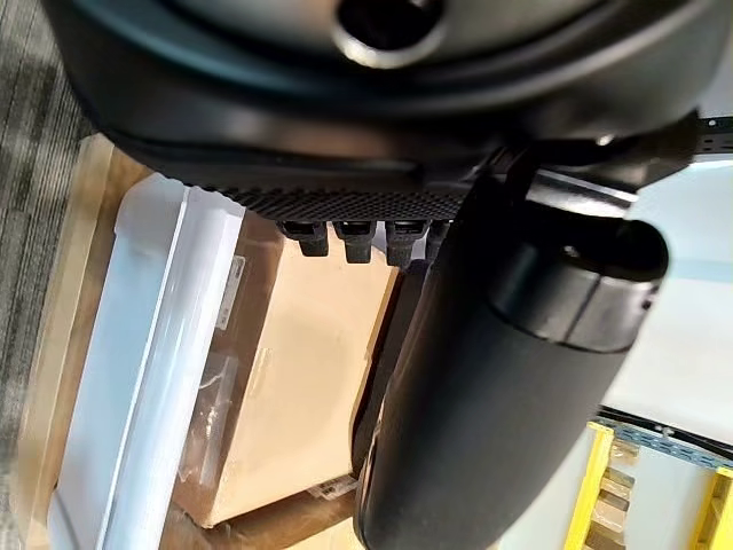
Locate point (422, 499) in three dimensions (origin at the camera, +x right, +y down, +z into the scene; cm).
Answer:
(0.9, 4.8, 7.9)

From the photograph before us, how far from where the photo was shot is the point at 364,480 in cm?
9.6

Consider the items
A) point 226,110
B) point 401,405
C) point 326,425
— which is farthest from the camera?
point 326,425

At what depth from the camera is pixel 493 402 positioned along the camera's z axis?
63mm

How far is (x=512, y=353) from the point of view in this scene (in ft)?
0.19

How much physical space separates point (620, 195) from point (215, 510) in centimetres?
39.0

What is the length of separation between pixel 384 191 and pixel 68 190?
608 millimetres

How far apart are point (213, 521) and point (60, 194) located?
0.47 meters

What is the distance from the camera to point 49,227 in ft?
1.55

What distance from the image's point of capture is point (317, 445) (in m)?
0.41

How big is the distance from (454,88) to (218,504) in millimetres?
387

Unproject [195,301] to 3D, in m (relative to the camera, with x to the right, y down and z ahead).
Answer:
(-0.108, 0.008, 0.200)

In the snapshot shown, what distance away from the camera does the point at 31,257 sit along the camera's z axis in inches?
18.21

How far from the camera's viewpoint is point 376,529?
0.09m

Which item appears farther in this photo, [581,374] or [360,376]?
[360,376]

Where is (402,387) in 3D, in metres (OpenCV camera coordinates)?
(0.004, 0.022, 0.076)

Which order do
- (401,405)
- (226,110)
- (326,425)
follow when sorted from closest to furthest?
(226,110)
(401,405)
(326,425)

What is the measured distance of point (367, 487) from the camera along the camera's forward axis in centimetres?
9.4

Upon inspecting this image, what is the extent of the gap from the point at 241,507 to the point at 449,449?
0.36m

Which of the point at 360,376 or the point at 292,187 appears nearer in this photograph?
the point at 292,187

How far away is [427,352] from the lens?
0.221ft

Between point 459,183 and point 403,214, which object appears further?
point 403,214
